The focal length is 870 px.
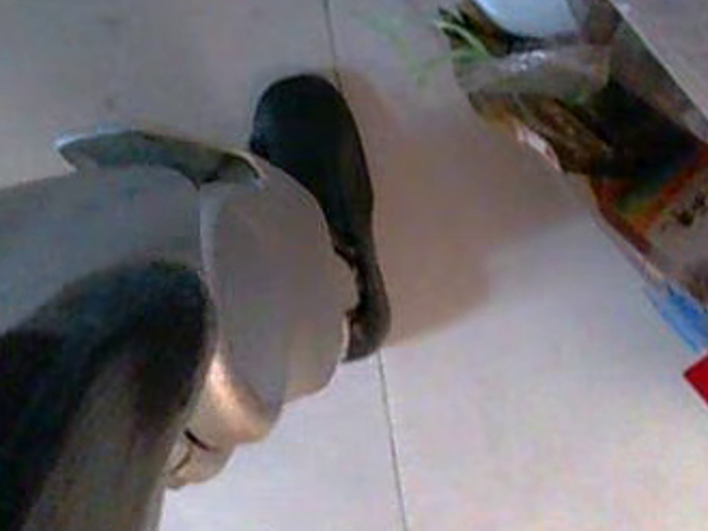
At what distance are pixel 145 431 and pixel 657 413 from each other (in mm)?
604

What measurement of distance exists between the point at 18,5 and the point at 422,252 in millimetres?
325

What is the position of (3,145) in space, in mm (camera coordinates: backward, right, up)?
(-619, -244, 85)

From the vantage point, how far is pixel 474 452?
2.151 ft

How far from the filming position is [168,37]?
592 mm

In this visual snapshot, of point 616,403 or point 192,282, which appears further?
point 616,403

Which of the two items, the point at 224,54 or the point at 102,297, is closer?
the point at 102,297

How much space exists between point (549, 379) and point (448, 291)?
9.9 centimetres

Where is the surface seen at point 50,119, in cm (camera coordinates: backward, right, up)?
(-61.3, -21.0, 10.2)

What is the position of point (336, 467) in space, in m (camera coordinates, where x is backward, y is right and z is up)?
(-0.666, -0.011, -0.150)

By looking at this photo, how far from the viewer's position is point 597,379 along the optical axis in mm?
633

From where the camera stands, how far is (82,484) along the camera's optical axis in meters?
0.074

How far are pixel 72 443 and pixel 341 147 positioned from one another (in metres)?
0.519

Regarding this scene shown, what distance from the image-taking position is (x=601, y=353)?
0.627 meters

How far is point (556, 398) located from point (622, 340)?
2.56 inches

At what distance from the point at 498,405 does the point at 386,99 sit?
238 mm

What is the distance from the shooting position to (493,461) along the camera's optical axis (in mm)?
656

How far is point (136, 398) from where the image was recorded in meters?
0.085

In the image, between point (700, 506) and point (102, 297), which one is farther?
point (700, 506)

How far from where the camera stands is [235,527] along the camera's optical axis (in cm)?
68.3

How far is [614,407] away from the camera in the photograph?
25.07 inches
